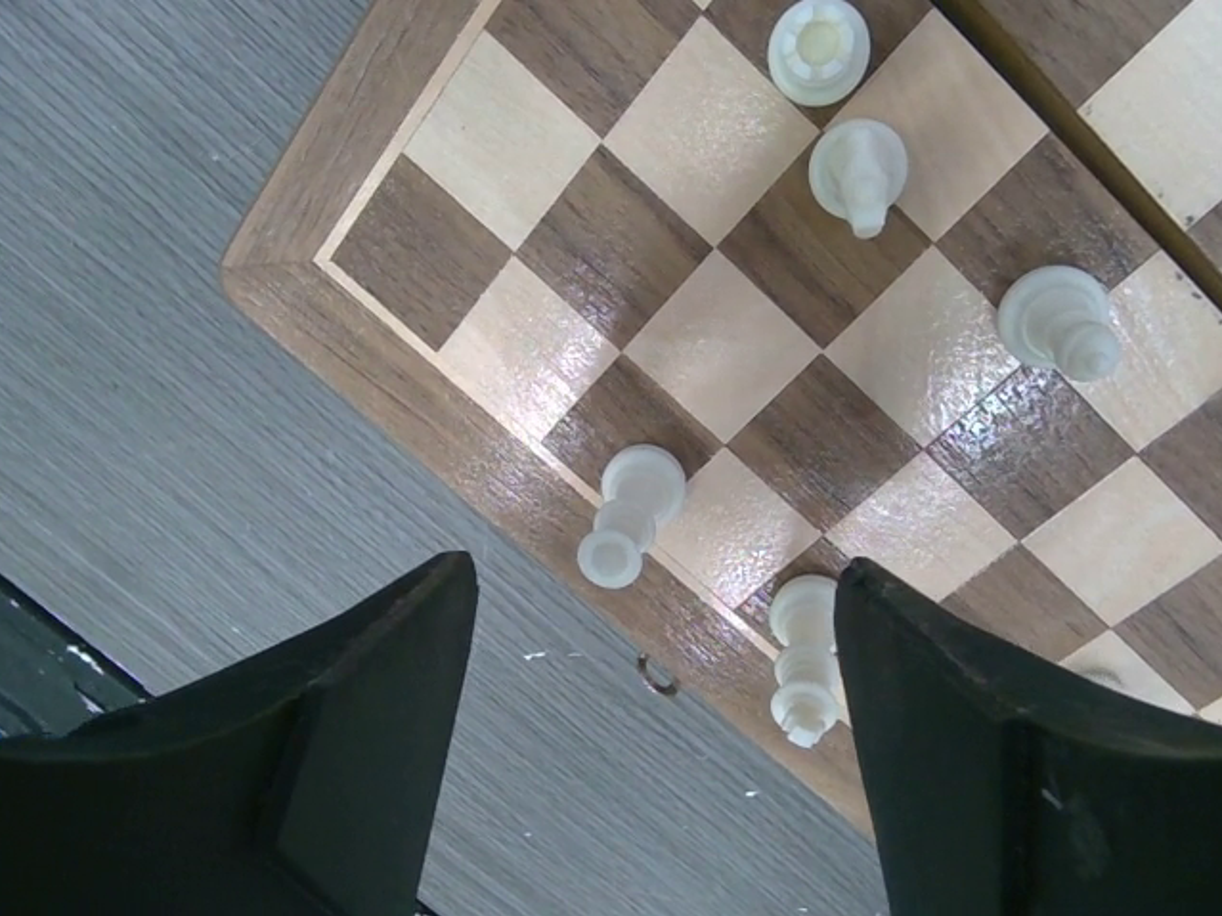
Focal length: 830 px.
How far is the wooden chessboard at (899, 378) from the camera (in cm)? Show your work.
Real size ≈ 14.2 cm
Endpoints: (660, 662), (1080, 165)
Size in pixels = √((1080 - 660)² + (662 - 165)²) = 651 px
Distance = focal length × real size / size in pixels = 830 × 14.2 / 651 = 18.1 cm
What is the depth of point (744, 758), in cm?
24.8
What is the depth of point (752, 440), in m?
0.18
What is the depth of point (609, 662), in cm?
24.3
